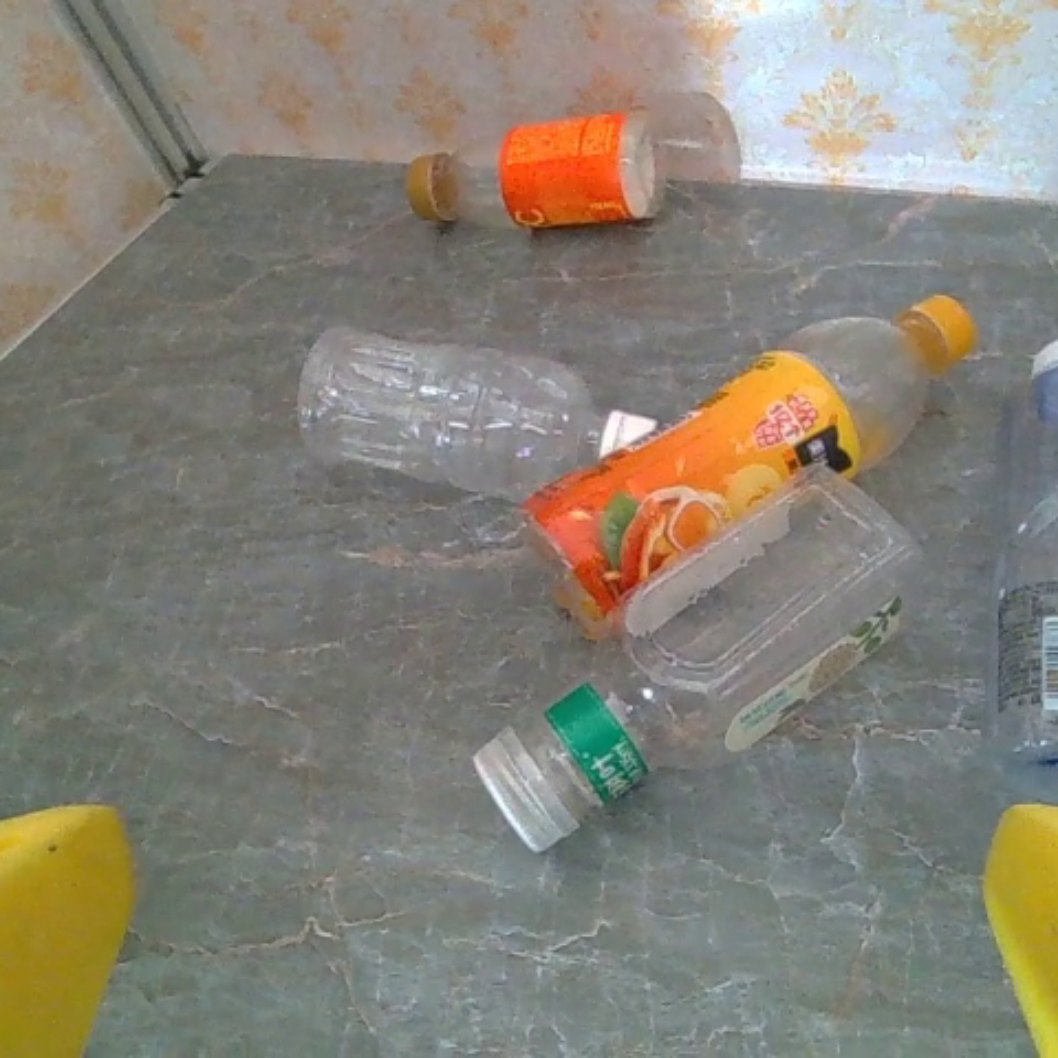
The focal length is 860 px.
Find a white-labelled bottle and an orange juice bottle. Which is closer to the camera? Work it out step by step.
White-labelled bottle: at (481, 419), depth ≈ 37.6 cm
Orange juice bottle: at (834, 397), depth ≈ 32.7 cm
Comparison: 32.7 < 37.6
Answer: orange juice bottle
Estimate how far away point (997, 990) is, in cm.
25.0
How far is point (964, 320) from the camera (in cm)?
35.6
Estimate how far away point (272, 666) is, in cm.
38.2
